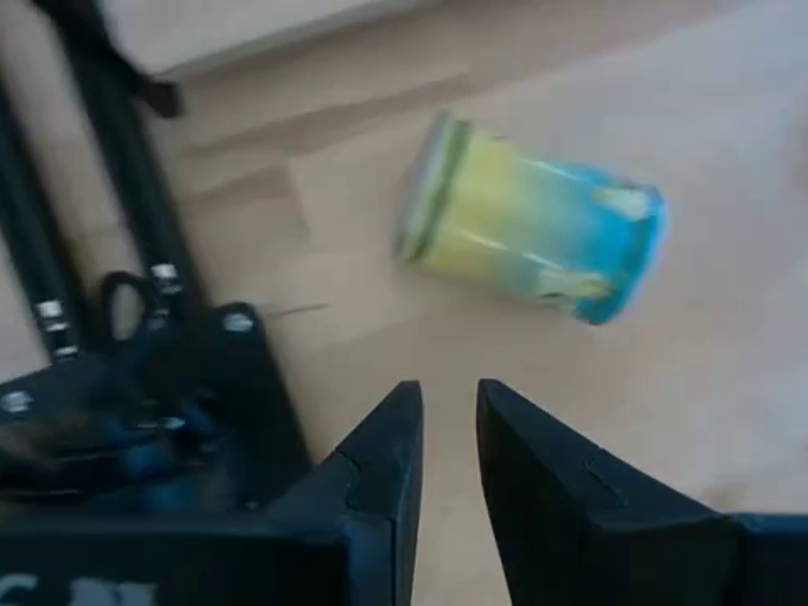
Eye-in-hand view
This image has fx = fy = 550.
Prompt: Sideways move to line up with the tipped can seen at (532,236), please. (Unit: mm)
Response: 46 mm right.

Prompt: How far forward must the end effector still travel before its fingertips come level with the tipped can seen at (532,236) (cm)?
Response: 11.8 cm.

